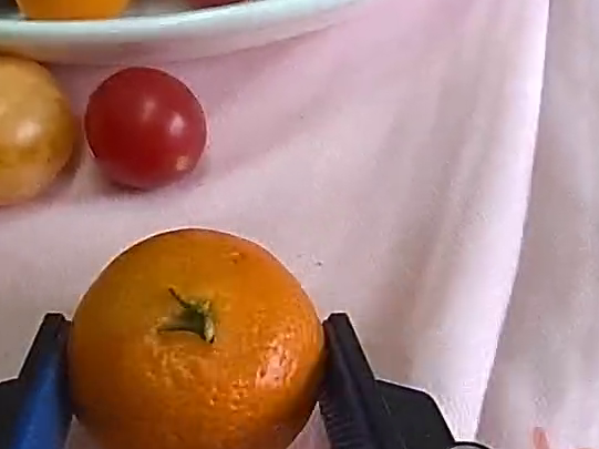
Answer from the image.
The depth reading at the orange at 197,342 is 3.9 inches.
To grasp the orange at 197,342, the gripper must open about 1.6 inches.
